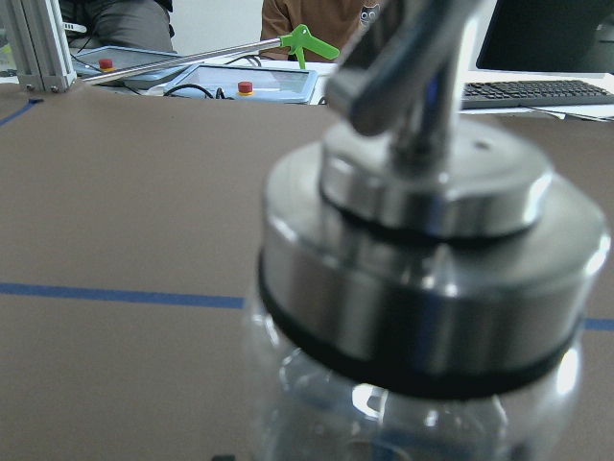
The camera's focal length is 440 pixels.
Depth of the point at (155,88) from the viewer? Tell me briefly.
The point at (155,88) lies at roughly 92.7 cm from the camera.
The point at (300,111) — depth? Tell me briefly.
The point at (300,111) appears at a camera distance of 59.2 cm.
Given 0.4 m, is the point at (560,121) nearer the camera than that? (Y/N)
N
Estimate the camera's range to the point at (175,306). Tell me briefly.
The point at (175,306) is at a depth of 27.7 cm.
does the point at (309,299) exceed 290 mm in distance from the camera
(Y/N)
N
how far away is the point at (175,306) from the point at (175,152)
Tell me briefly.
The real-world distance between the point at (175,152) and the point at (175,306) is approximately 23.7 cm.
